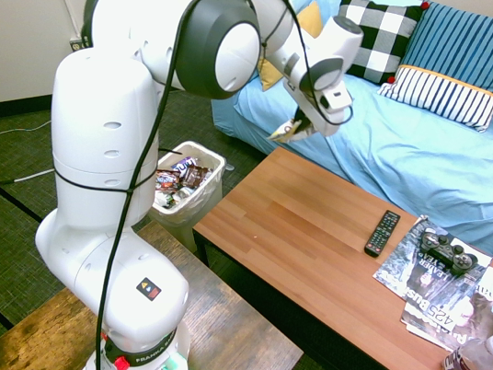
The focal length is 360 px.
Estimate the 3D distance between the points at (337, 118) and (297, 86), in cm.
15.6
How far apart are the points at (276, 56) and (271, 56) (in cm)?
1.4
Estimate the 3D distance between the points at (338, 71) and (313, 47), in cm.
7.9
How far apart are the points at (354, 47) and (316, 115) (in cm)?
19.0
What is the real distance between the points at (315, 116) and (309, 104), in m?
0.035
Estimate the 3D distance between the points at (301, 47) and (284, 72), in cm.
5.9
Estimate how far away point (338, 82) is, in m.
0.806
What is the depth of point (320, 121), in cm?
86.1
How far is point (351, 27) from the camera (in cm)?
70.2
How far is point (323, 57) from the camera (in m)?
0.687
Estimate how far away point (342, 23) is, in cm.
69.9
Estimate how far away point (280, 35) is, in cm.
50.1
